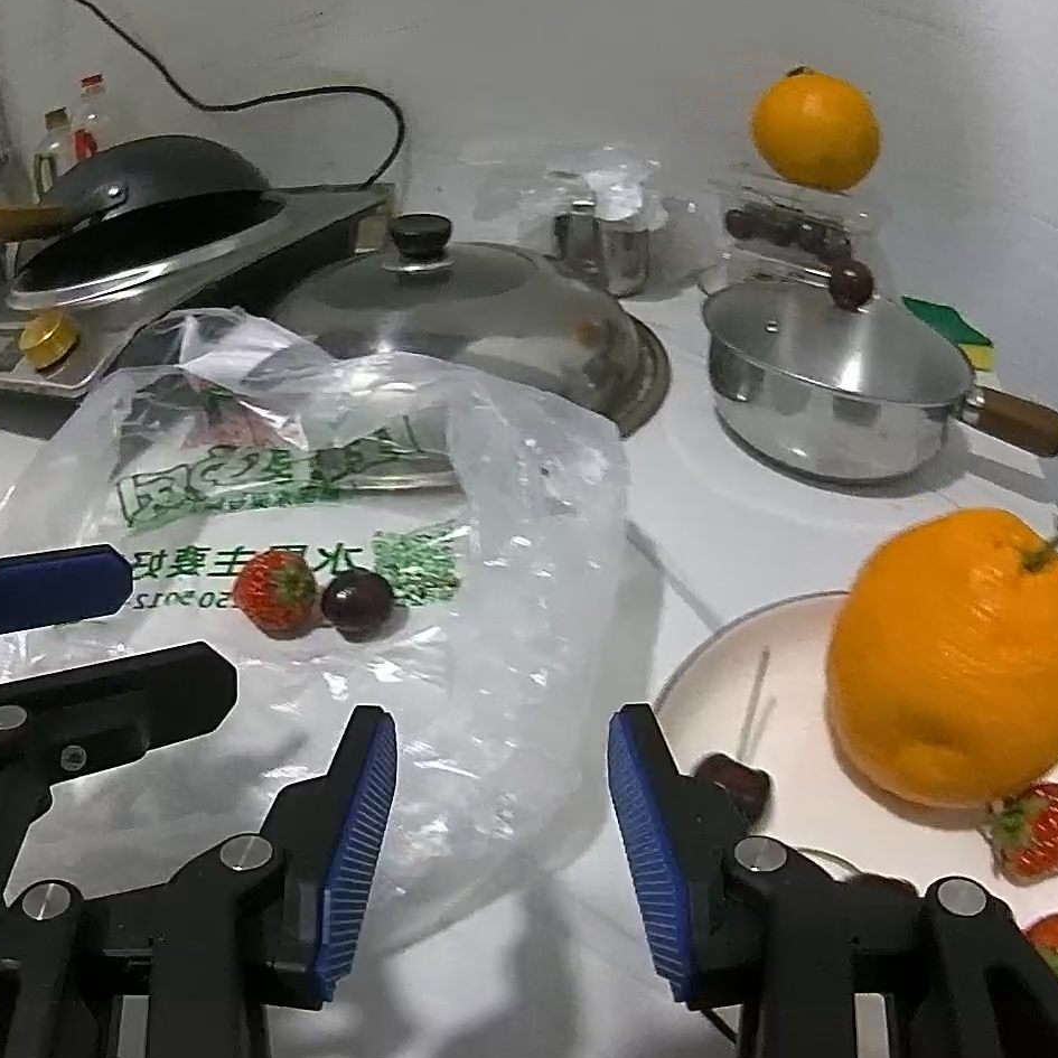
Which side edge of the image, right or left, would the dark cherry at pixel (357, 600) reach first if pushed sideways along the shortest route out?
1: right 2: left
2: left
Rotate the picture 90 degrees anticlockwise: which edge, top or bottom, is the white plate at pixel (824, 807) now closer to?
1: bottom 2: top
2: top
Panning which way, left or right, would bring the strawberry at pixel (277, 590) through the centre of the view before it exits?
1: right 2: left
2: left
